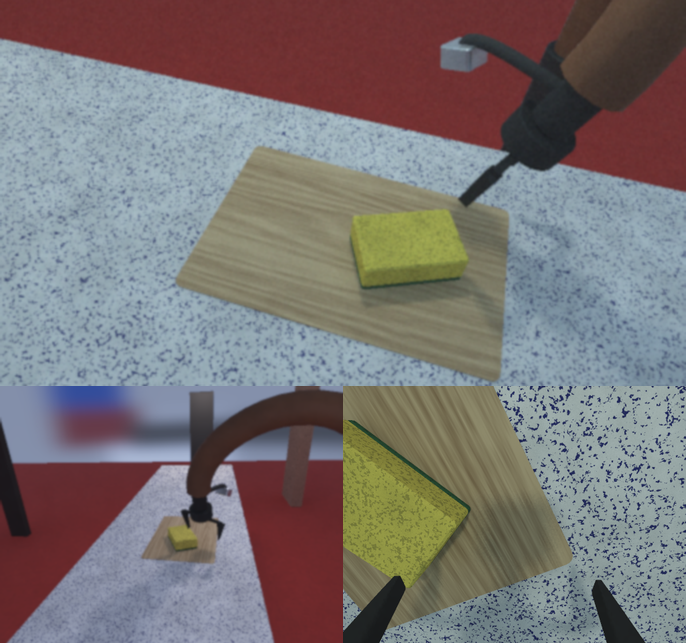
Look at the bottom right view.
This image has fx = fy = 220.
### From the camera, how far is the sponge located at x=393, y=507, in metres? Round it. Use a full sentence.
The sponge located at x=393, y=507 has a depth from the camera of 0.15 metres.

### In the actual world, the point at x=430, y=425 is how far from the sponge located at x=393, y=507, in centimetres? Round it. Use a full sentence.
A string stretched from the point at x=430, y=425 to the sponge located at x=393, y=507 would measure 7 centimetres.

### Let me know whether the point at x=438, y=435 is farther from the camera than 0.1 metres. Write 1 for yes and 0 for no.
1

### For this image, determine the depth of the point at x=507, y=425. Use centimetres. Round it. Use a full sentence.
In camera coordinates, the point at x=507, y=425 has a depth of 16 centimetres.

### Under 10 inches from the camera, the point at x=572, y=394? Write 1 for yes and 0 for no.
1

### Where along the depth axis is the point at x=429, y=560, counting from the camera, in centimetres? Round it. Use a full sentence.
Along the camera's viewing axis, the point at x=429, y=560 is 16 centimetres out.

